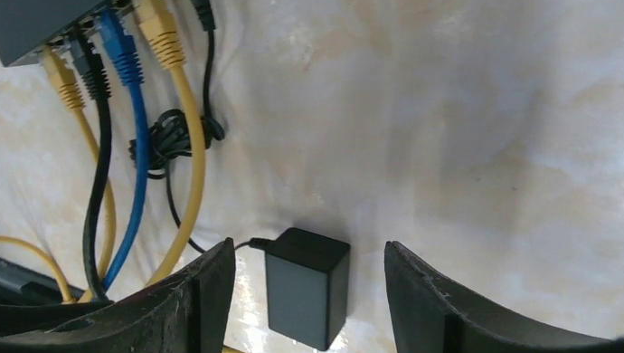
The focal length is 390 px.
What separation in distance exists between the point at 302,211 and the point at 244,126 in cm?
5.0

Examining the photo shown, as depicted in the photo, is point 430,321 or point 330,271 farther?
point 330,271

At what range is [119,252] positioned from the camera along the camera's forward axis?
230mm

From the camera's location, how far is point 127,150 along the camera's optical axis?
0.241 m

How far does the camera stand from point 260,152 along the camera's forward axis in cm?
19.1

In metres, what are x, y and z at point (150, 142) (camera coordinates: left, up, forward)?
(0.085, 0.018, 0.207)

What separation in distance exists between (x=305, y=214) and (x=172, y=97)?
9.2cm

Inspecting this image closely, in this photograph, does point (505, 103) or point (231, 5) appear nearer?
point (505, 103)

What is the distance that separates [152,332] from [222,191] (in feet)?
0.472

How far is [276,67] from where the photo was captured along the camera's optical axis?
16.9 cm

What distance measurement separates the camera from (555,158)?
0.130m

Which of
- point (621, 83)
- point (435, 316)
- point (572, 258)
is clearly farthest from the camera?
point (572, 258)

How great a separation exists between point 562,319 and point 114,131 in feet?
0.826

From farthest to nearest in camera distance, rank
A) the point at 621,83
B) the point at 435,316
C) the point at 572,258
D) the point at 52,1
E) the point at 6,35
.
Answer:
the point at 6,35 → the point at 52,1 → the point at 572,258 → the point at 621,83 → the point at 435,316

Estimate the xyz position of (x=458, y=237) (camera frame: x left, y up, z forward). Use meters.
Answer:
(-0.060, -0.025, 0.157)

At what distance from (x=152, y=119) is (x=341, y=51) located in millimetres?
121

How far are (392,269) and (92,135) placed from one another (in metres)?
0.195

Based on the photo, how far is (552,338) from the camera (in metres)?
0.060

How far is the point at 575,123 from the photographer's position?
0.123 m

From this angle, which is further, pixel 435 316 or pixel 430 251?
pixel 430 251

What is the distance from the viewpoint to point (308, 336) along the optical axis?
0.183 m

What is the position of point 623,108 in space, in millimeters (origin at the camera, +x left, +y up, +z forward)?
(-94, 21, 116)

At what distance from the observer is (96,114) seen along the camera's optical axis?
0.797ft
